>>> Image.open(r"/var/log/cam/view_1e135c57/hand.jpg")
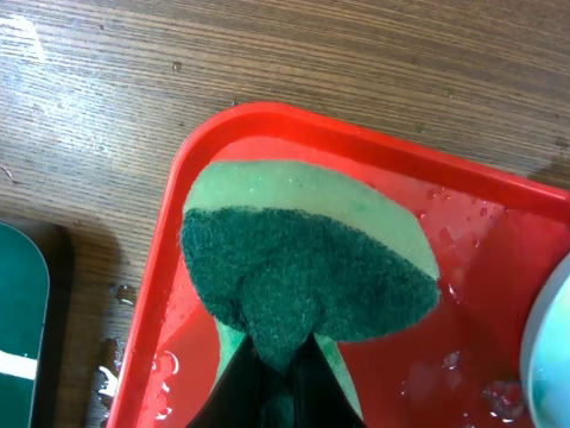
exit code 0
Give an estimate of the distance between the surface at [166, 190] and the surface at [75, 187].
~5.3cm
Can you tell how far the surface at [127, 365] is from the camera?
~19.9cm
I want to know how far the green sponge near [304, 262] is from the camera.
~8.1cm
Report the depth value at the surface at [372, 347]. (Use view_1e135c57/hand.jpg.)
~22.3cm
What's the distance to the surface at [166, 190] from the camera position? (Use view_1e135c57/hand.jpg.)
~18.9cm
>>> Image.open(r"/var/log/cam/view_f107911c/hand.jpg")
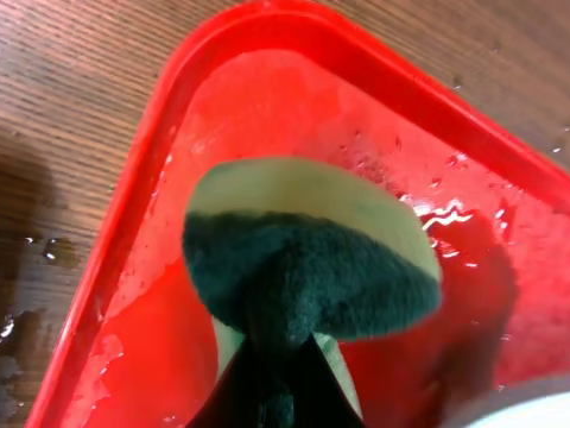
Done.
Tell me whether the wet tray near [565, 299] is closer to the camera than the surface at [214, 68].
no
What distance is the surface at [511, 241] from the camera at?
~22.2cm
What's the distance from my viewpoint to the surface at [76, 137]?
~13.3cm
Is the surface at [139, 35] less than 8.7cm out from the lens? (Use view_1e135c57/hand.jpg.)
no
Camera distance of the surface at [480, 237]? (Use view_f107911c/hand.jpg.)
~21.3cm
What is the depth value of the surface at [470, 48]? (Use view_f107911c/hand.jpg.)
~17.6cm
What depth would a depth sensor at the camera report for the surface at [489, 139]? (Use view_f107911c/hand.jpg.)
~17.9cm
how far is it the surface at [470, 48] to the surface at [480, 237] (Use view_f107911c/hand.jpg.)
~9.9cm
